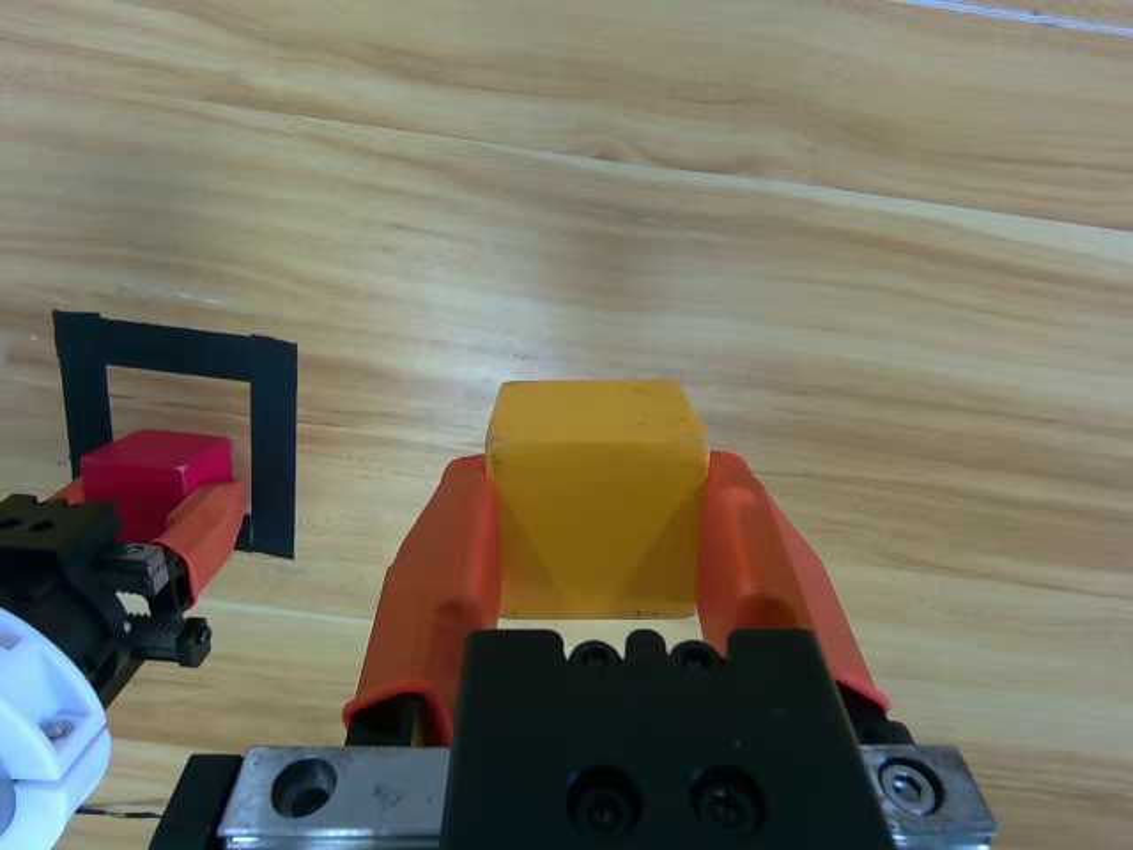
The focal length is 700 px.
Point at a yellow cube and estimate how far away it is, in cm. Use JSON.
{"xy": [595, 461], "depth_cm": 12.8}
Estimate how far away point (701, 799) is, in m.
0.067
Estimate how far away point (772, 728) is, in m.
0.071
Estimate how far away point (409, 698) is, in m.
0.088
